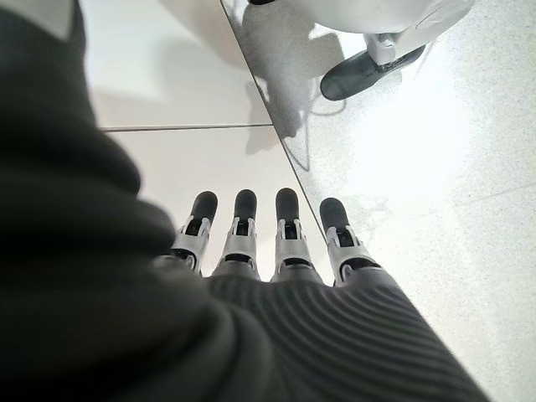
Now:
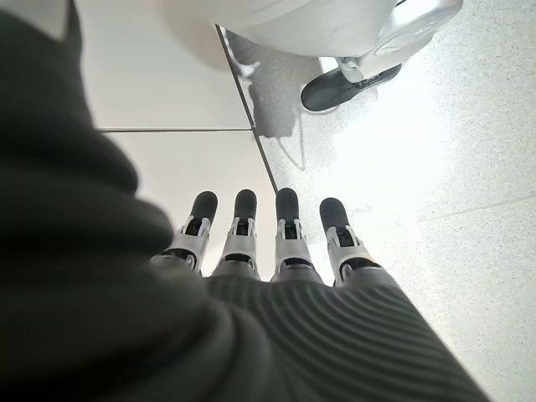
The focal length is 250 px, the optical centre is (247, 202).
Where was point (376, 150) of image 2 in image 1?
[403, 135]
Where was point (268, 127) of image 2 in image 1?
[287, 122]
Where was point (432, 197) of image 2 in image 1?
[468, 179]
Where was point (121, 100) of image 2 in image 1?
[153, 100]
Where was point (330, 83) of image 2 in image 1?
[352, 69]
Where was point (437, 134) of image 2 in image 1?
[469, 113]
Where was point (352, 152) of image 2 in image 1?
[377, 140]
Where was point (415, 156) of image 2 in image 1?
[447, 138]
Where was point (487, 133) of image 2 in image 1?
[522, 108]
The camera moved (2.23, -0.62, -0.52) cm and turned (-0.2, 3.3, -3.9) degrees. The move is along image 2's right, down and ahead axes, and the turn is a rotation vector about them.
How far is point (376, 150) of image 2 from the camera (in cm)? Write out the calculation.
Same point in image 1: (403, 135)
Lens distortion: small
Without the rotation = (403, 135) rotated by (0.2, -3.3, 3.9) degrees = (388, 146)
Disparity in x = 388 - 376 = 12 px
Pixels from centre = 388 - 247 = 141 px
Depth = (focal length * move right - pixels from centre * move ahead) / disparity = (250 * 2.23 - 141 * (-0.52)) / 12 = (557.5 - (-73.32)) / 12 = 630.82 / 12 = 52.6 cm
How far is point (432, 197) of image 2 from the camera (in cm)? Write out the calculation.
Same point in image 1: (468, 179)
Lens distortion: small
Without the rotation = (468, 179) rotated by (0.2, -3.3, 3.9) degrees = (445, 193)
Disparity in x = 445 - 432 = 13 px
Pixels from centre = 445 - 247 = 198 px
Depth = (focal length * move right - pixels from centre * move ahead) / disparity = (250 * 2.23 - 198 * (-0.52)) / 13 = (557.5 - (-102.96)) / 13 = 660.46 / 13 = 50.8 cm
